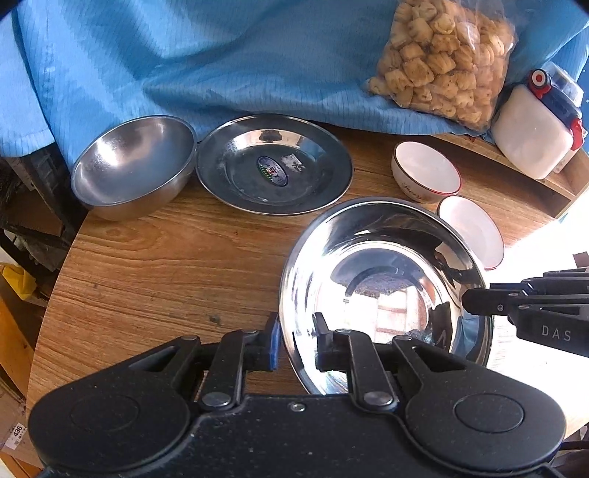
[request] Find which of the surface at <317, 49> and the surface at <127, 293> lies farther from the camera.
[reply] the surface at <317, 49>
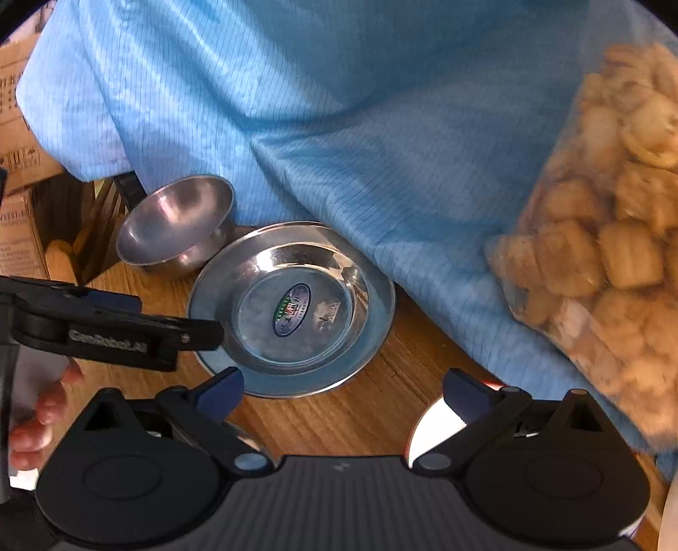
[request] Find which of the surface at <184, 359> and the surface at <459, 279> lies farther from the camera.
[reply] the surface at <184, 359>
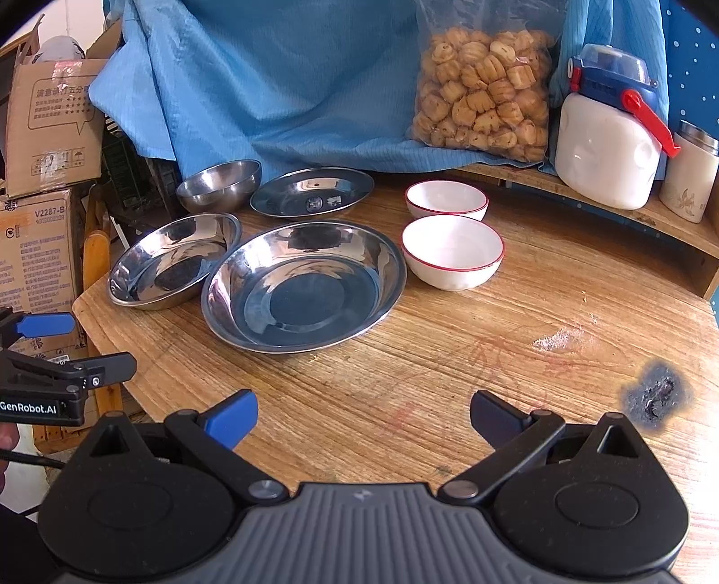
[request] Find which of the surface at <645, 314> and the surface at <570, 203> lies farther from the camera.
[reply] the surface at <570, 203>
